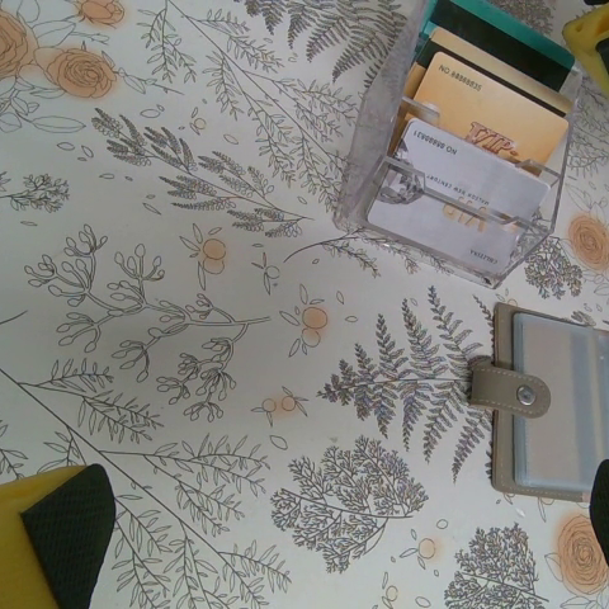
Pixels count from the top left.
After going 200 mm forward, am I still short of the card holder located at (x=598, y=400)?
a. Yes
b. No
Answer: b.
Before grasping the card holder, does the gripper need to go left?
a. No
b. Yes
Answer: a.
